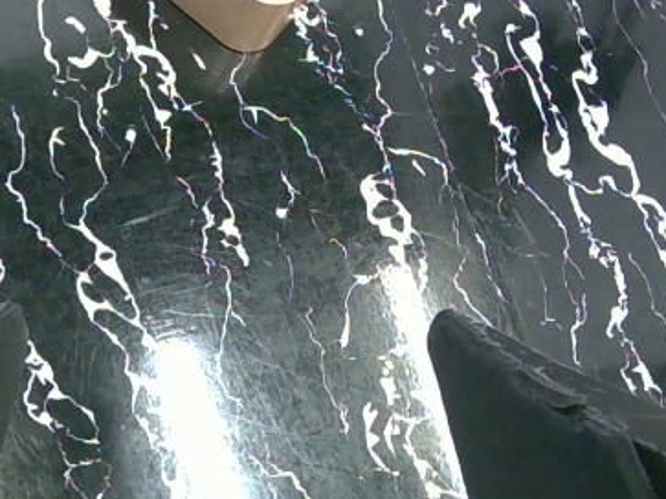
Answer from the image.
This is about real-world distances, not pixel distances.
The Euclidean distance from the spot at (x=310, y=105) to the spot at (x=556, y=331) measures 196 millimeters.
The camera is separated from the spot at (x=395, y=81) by 434 millimeters.
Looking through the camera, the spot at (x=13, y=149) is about 340 millimeters away.
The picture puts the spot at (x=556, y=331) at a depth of 441 millimeters.
